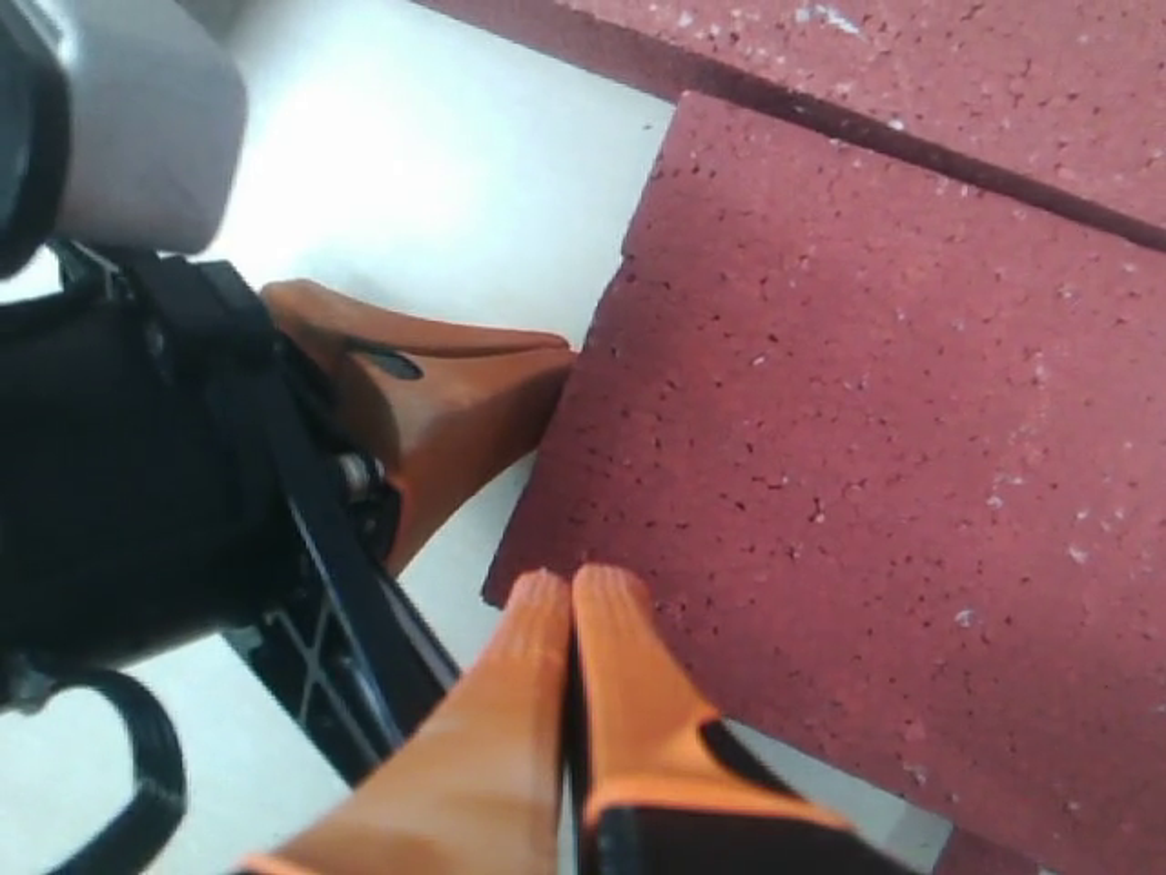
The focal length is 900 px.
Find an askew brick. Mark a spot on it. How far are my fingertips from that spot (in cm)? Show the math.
Where the fingertips would meet: pixel (574, 637), depth ≈ 12.0 cm
Askew brick: pixel (860, 420), depth ≈ 18.3 cm
Forward = object depth - fingertip depth = 18.3 - 12.0 = 6.3 cm
Right of the fingertips ≈ 5.8 cm
Down from the fingertips ≈ -2.8 cm
Straight-line distance = √(forward² + right² + down²) = √(6.3² + 5.8² + (-2.8)²) = 9.0 cm
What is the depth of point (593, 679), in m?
0.088
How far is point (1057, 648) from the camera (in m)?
0.178
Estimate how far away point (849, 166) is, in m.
0.183
